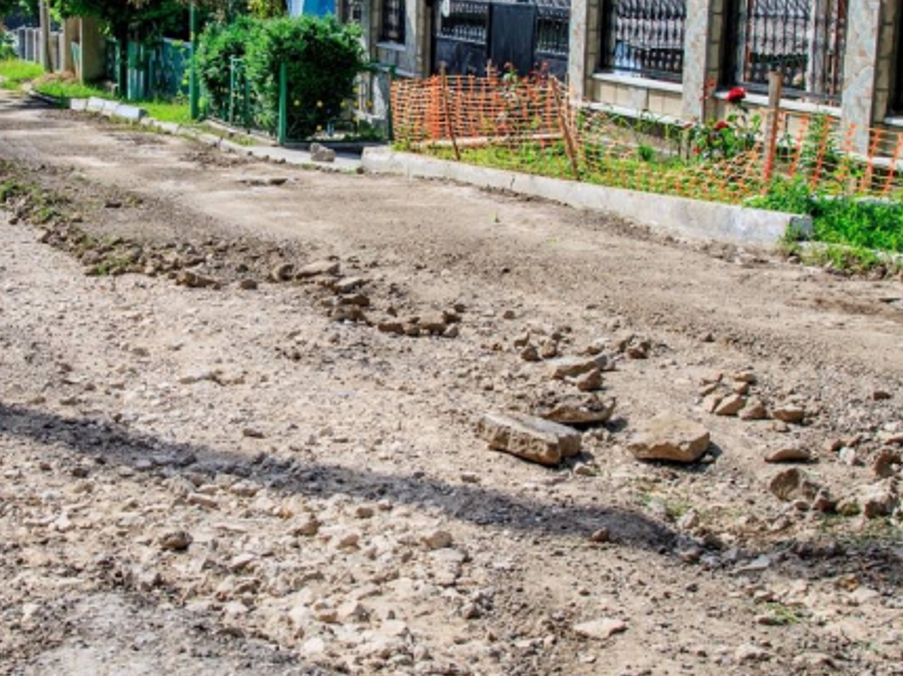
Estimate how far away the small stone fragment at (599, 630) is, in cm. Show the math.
Edge pixels: (573, 632), (627, 623)
Actual span ≈ 16.5 cm
Span in pixels = √((627 − 573)² + (632 − 623)²) = 55 px
Focal length ≈ 1440 px
Distance from the camera = focal length × actual span ÷ span in pixels = 1440 × 16.5 ÷ 55 = 432.0 cm
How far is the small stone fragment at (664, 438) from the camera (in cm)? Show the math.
Edge pixels: (628, 438), (711, 446)
Actual span ≈ 33.6 cm
Span in pixels = √((711 − 628)² + (446 − 438)²) = 83 px
Distance from the camera = focal length × actual span ÷ span in pixels = 1440 × 33.6 ÷ 83 = 582.9 cm
